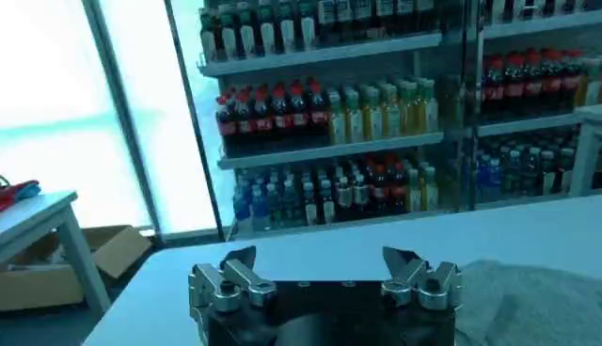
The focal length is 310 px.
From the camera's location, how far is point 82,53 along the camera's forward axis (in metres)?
1.65

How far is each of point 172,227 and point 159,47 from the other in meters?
1.11

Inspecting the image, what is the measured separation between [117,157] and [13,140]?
588mm

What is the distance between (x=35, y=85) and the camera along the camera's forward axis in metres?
1.71

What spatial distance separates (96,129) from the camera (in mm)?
1805

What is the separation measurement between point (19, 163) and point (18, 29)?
0.77m

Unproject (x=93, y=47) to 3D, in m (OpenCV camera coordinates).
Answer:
(-1.115, -0.693, 1.647)

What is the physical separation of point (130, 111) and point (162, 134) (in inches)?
8.42

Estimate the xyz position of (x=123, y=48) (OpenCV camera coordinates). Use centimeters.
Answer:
(-95.9, -69.2, 165.7)

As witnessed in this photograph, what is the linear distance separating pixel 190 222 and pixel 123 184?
1.548ft

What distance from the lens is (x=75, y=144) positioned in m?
1.84

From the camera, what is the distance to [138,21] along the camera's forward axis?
1.61m

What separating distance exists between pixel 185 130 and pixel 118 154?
45.8 cm

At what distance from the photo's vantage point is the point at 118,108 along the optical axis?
173.8 centimetres

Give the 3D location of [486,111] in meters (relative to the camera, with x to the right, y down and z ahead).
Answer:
(0.844, -0.299, 1.407)

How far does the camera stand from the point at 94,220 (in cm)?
201.0

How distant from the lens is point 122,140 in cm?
184.0

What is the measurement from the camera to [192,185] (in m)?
1.95
